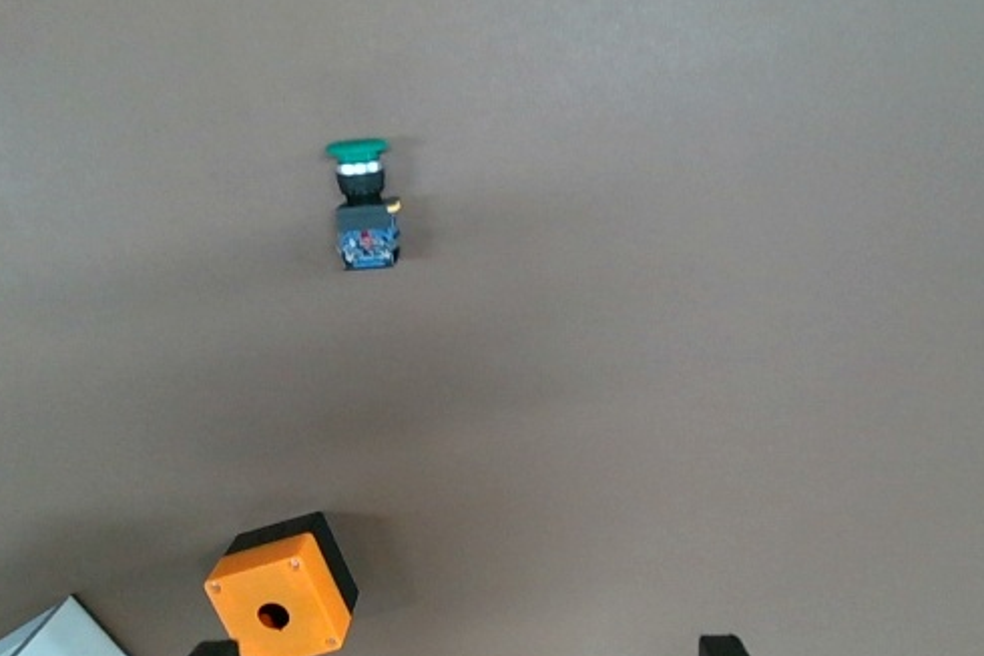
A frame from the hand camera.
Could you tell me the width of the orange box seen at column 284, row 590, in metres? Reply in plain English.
Side to side, the width of the orange box seen at column 284, row 590 is about 0.091 metres.
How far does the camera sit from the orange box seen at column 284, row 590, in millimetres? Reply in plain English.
Measured from the camera, the orange box seen at column 284, row 590 is 523 millimetres away.
